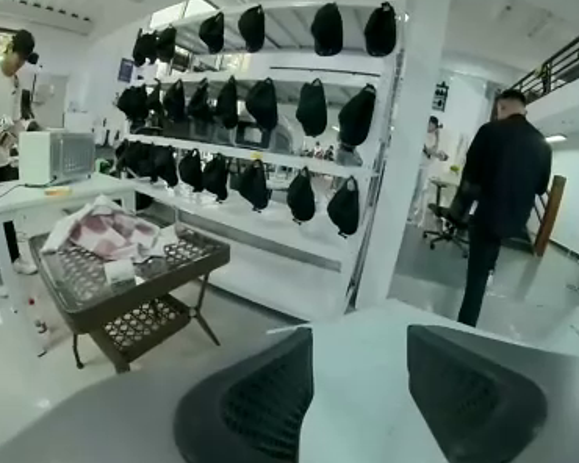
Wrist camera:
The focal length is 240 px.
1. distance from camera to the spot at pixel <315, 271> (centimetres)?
184.5 centimetres
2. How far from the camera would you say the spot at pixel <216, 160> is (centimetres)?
129.3 centimetres
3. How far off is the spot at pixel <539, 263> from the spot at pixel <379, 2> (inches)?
133.7 inches
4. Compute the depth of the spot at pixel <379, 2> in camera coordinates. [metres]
0.744 metres
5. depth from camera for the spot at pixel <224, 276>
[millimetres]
1685 millimetres
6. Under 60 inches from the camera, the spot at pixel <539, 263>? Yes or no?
No
